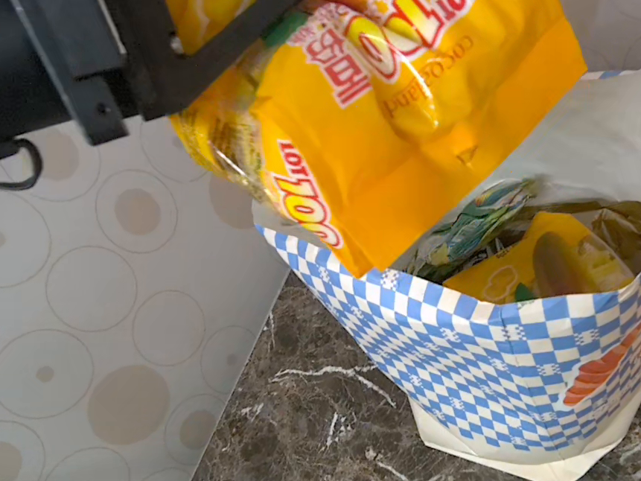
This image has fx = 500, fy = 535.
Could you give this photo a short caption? Gripper holding a snack packet over a bag
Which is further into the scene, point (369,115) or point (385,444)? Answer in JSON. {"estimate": "point (385,444)"}
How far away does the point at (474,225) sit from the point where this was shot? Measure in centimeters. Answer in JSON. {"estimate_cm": 42}
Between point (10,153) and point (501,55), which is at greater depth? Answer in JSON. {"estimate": "point (10,153)"}
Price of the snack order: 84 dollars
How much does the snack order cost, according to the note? The snack order costs 84 dollars.
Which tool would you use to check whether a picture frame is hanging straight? A spirit level
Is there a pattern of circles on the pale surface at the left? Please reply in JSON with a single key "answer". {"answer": "yes"}
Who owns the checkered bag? Can't tell from the photo
